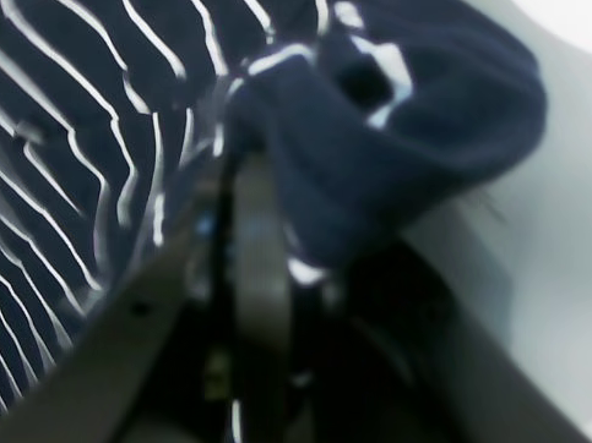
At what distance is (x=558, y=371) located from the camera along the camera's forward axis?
0.746ft

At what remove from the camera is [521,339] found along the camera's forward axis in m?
0.234

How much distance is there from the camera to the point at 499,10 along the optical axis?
22.8 cm

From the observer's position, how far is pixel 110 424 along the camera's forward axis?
0.065 m

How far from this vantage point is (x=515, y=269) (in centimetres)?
23.2
